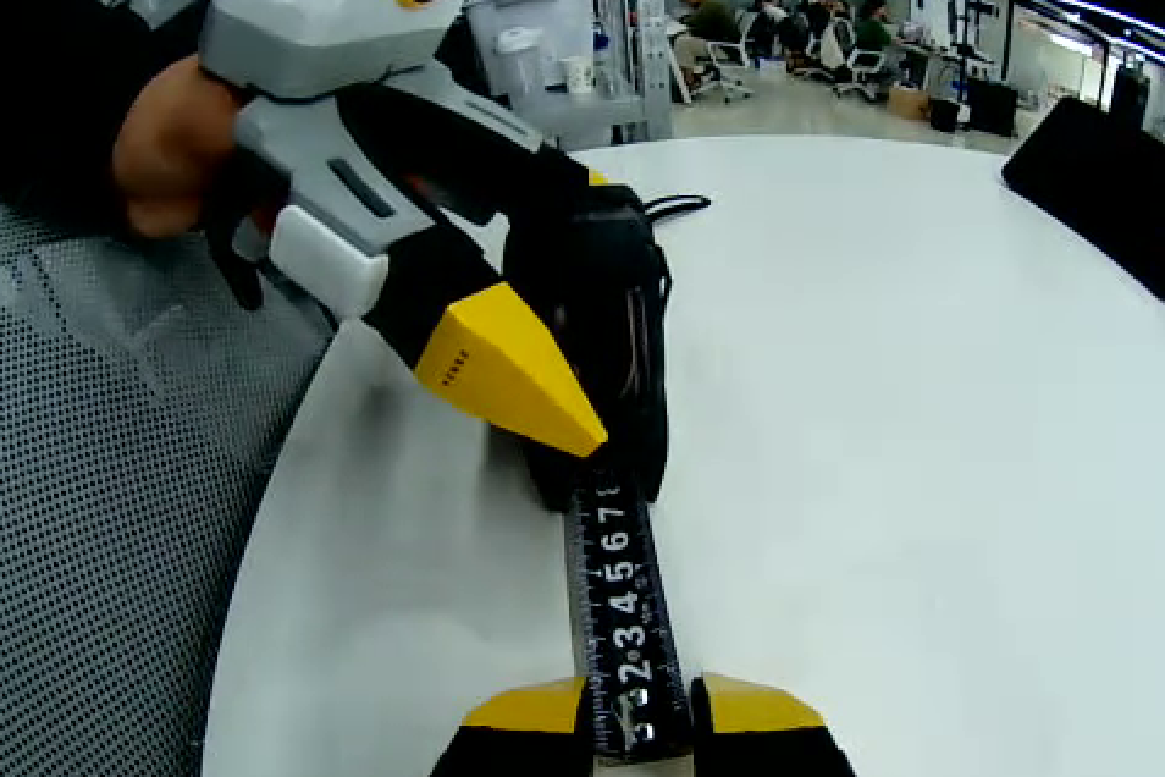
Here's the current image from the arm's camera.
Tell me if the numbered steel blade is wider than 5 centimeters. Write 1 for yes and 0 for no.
0
